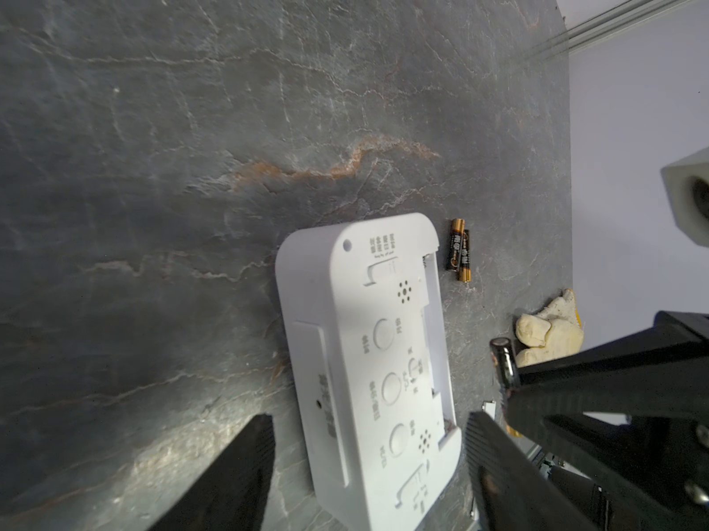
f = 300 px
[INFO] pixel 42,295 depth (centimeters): 9.2
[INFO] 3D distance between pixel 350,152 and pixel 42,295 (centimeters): 14.4
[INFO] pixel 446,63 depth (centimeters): 25.5
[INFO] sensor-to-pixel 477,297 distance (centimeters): 28.9
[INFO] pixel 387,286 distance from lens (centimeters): 12.7
